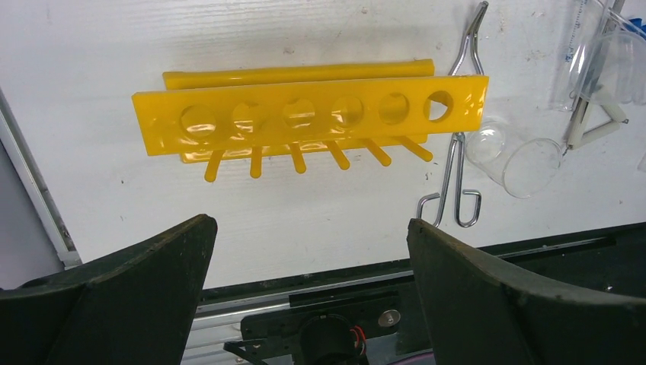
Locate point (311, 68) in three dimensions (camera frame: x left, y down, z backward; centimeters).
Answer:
(0.8, -10.2, -28.5)

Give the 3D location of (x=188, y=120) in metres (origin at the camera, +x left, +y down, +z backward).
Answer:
(0.083, -0.041, -0.205)

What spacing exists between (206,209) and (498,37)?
1.064 ft

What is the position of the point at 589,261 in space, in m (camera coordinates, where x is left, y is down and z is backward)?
(-0.377, 0.106, -0.457)

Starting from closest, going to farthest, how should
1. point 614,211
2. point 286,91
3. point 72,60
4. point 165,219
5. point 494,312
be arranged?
point 494,312, point 286,91, point 72,60, point 165,219, point 614,211

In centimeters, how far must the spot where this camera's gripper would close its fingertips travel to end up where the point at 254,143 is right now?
9.0

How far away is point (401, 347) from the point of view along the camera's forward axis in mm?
466

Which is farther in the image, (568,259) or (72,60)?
(568,259)

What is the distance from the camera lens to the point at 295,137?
0.22 metres

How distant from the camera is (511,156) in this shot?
359 millimetres

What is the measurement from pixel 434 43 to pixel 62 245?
417mm

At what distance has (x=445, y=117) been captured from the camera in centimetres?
23.2

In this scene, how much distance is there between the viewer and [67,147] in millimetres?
283

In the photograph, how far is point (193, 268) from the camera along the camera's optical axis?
125mm

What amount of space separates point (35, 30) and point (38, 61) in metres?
0.02

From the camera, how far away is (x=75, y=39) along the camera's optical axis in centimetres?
25.1

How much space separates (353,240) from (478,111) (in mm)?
199

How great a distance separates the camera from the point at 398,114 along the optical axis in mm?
228

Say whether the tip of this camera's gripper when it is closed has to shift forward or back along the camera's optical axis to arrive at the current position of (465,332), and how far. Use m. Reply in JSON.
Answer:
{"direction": "back", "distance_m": 0.060}

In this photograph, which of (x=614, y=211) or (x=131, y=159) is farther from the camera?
(x=614, y=211)

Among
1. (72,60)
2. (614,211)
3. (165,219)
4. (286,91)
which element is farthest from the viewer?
(614,211)

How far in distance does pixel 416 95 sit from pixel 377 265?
0.24 metres

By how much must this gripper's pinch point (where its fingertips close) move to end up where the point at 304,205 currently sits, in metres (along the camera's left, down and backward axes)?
(0.012, 0.003, -0.197)

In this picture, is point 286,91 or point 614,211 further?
point 614,211

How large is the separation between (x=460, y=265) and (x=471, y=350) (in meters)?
0.02

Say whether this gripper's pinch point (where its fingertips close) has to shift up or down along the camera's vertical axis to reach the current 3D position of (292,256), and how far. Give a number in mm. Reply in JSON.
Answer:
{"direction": "down", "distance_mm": 62}

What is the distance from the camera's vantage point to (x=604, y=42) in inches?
12.59
